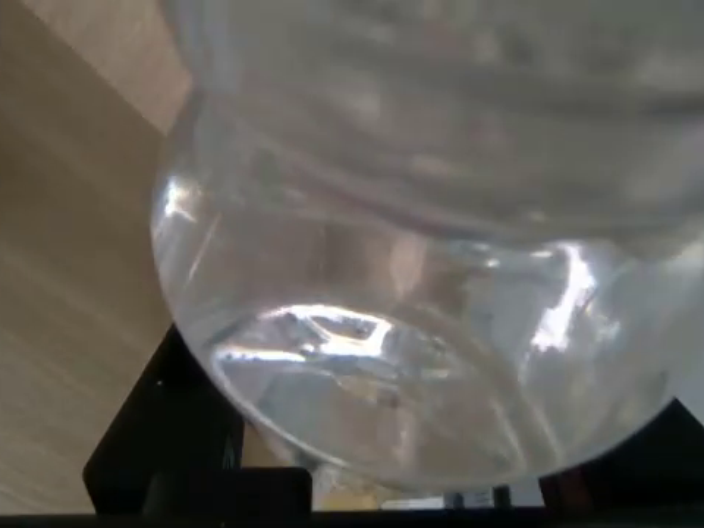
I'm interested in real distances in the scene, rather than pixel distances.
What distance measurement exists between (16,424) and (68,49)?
331 mm

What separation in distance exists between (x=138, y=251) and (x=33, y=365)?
0.134 metres

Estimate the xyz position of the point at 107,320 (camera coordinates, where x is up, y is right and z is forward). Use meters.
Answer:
(-0.043, -0.187, 0.356)

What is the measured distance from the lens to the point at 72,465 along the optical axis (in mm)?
295

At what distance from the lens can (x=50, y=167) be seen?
0.366m

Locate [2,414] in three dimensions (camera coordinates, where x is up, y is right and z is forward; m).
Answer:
(-0.091, -0.211, 0.274)

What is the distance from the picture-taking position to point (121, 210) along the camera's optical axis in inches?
16.03

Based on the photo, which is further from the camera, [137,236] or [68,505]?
[137,236]

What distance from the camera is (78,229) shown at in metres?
0.366

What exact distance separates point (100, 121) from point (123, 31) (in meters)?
0.082

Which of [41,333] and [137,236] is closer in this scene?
[41,333]

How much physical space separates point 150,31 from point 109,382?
293mm

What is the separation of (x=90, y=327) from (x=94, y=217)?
97 mm

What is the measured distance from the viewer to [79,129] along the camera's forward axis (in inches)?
15.87

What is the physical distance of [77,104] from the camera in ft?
1.345

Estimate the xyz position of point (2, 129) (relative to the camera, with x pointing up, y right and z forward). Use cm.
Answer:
(10.2, -26.5, 34.5)

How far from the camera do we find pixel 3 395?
279mm

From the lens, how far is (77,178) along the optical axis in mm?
384

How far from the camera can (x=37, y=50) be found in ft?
1.308

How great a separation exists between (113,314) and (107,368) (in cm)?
4.4
